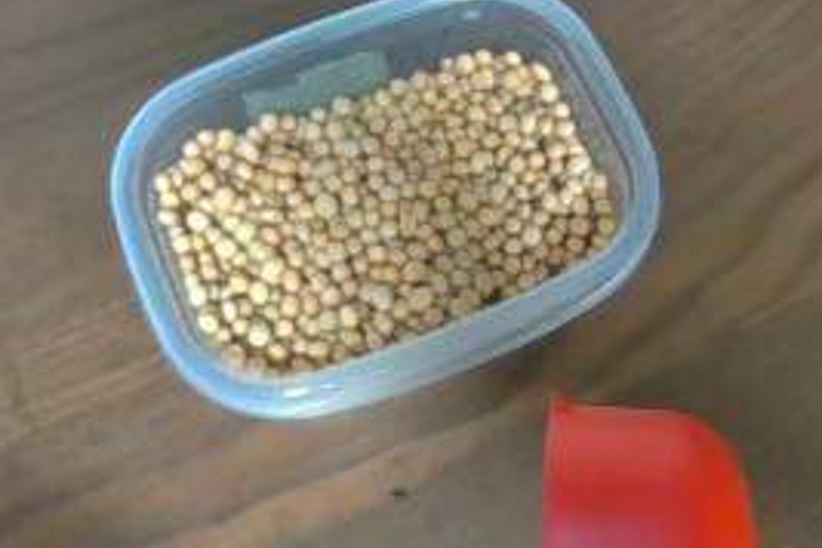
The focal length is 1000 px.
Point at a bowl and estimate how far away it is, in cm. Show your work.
Pixel: (389, 38)
Opposite edges: (140, 294), (629, 99)
Apparent size = √((629 − 140)² + (294 − 99)²) = 526 px
Real size ≈ 15.9 cm
Distance = focal length × real size ÷ apparent size = 1000 × 15.9 ÷ 526 = 30.2 cm
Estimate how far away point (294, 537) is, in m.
0.344
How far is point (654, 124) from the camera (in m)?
0.391
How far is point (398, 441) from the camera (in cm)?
35.4
